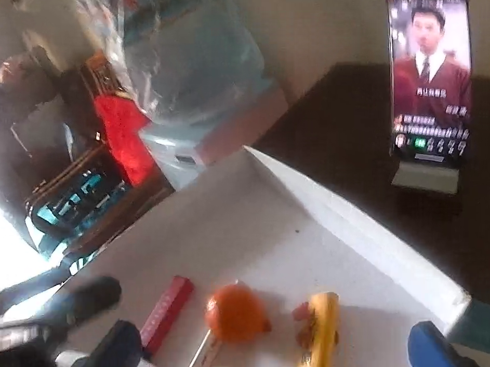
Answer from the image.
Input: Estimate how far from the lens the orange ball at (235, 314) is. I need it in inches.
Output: about 8 inches
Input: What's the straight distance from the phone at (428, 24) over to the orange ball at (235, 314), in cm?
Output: about 28 centimetres
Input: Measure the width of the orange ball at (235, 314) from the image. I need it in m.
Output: about 0.04 metres
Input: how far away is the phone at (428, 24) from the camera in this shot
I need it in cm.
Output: about 21 centimetres
